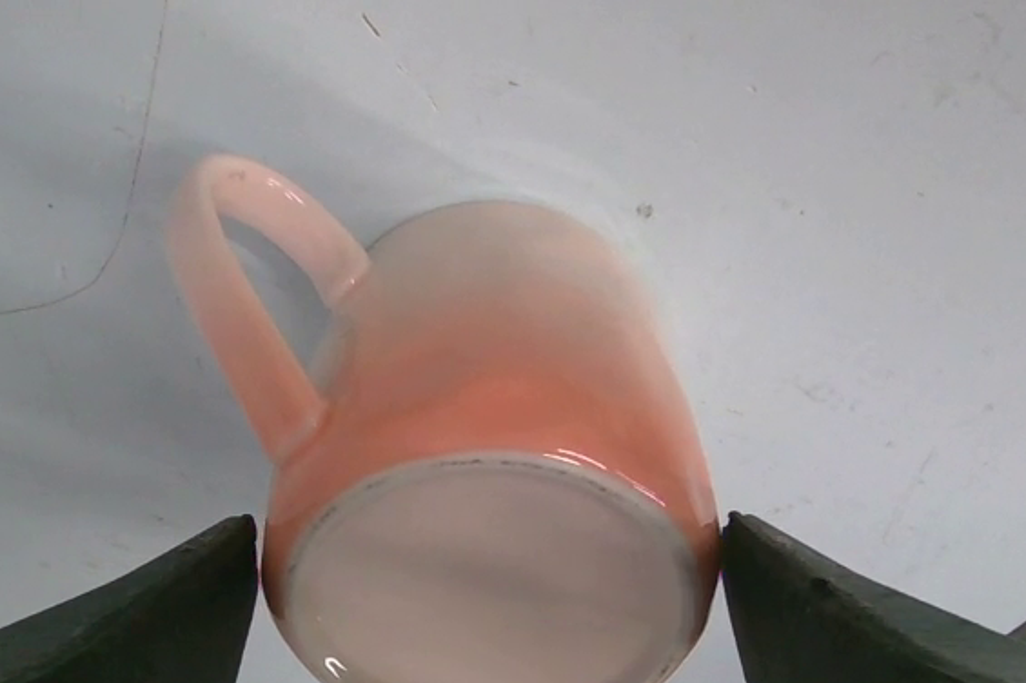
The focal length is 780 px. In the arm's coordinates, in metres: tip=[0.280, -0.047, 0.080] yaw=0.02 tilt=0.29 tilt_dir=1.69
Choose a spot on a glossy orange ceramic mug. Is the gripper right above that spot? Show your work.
Glossy orange ceramic mug: pixel (491, 529)
Spot straight below the gripper: (491, 531)
Gap right in the image ≈ 0.001 m
Gap up in the image ≈ 0.021 m
Image right, in the arm's axes = (cos(yaw), sin(yaw)) = (cos(0.02), sin(0.02)) = (1.000, 0.020)
Image up, in the arm's axes = (-sin(yaw), cos(yaw)) = (-0.020, 1.000)
Move = gap right × image right + gap up × image up = 0.001 × (1.000, 0.020) + 0.021 × (-0.020, 1.000) = (0.001, 0.021) m
Goal = tip + move = (0.280, -0.047) + (0.001, 0.021) = (0.281, -0.026) m
Length of the move = √(0.001² + 0.021²) = 0.021 m
Lined up (within 0.02 m)? 0.021 ≥ 0.02, so no
